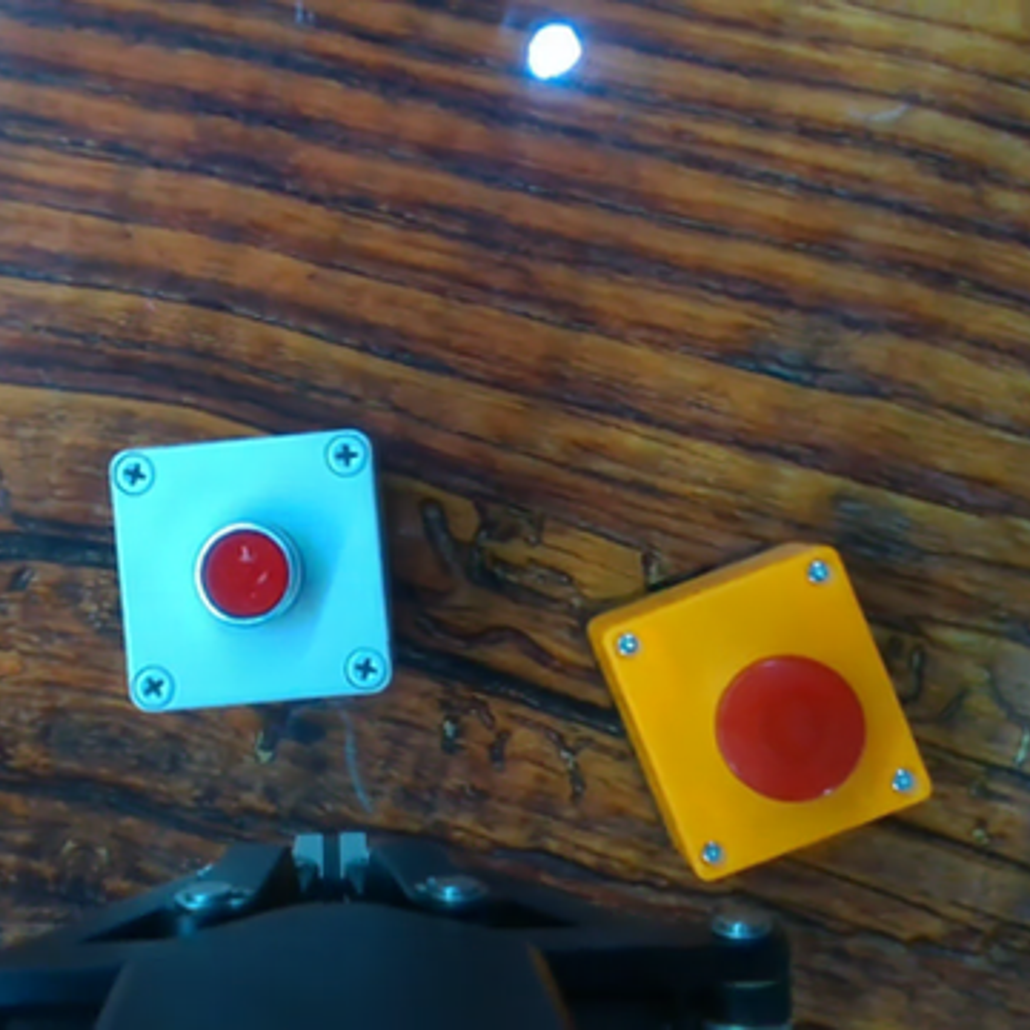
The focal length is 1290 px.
would the orange box at <776, 745> be more than 0.1 meters across -> No
What is the depth value of the orange box at <776, 745>? -> 0.352 meters
